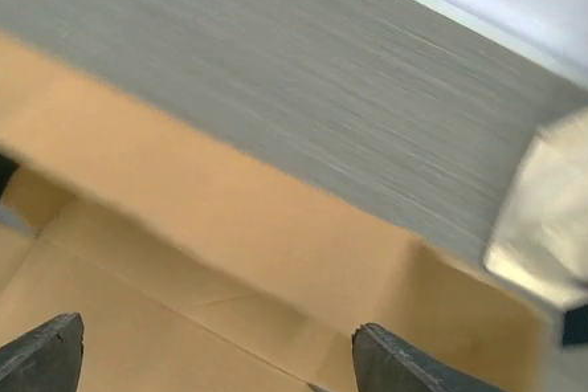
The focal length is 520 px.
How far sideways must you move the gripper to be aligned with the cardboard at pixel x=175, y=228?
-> 2.0 centimetres left.
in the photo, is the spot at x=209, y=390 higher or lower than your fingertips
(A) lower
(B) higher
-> A
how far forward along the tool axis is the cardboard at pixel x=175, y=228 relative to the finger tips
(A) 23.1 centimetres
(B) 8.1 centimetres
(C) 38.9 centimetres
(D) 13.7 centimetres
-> B
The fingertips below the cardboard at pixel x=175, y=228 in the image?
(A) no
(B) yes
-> B
